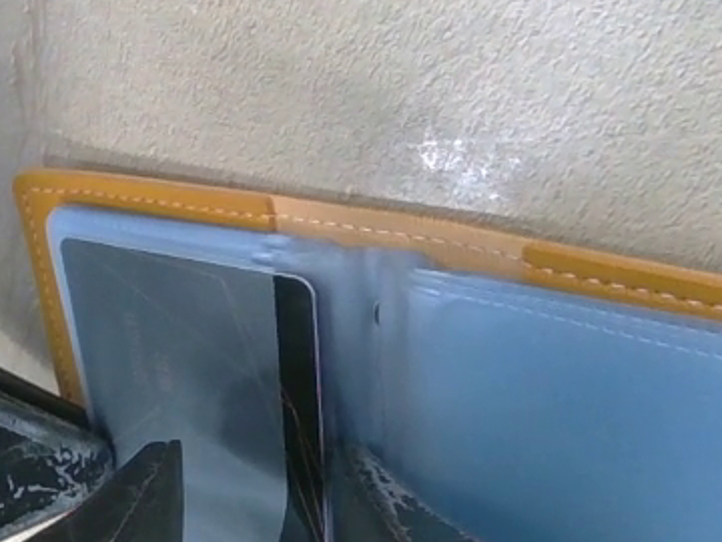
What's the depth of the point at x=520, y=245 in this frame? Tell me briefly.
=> The depth is 123 mm.
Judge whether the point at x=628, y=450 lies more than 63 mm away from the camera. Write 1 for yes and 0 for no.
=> 1
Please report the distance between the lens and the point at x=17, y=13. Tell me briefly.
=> It's 161 mm away.
